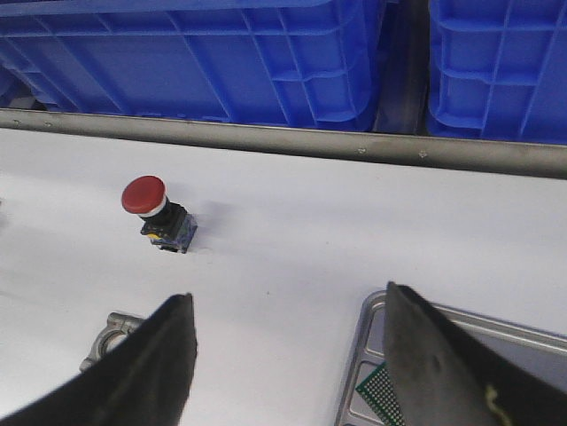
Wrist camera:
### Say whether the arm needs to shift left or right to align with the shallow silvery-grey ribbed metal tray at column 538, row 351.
Right

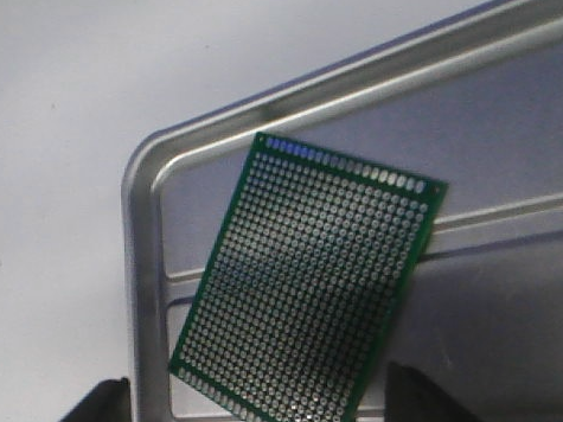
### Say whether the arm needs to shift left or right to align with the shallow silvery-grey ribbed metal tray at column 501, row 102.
Right

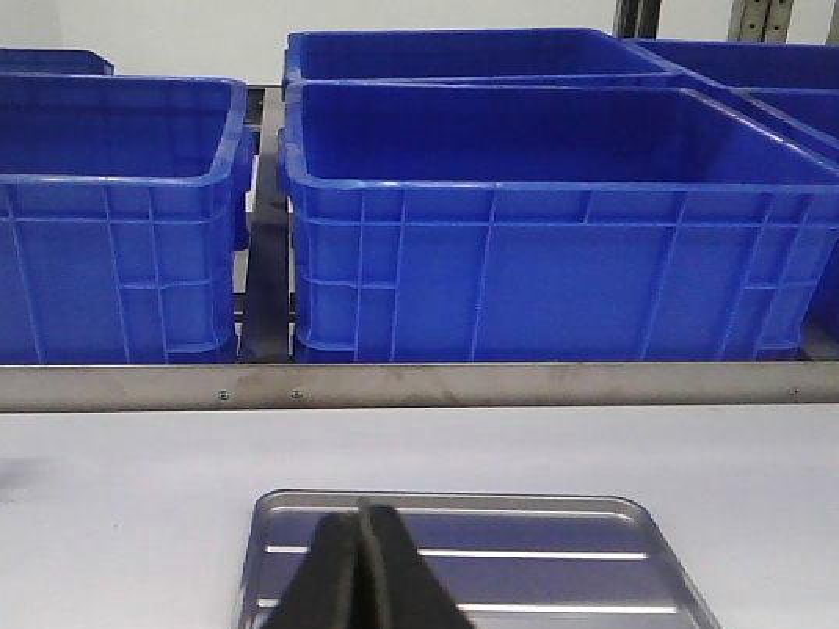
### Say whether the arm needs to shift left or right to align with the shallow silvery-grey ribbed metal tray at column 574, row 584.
Right

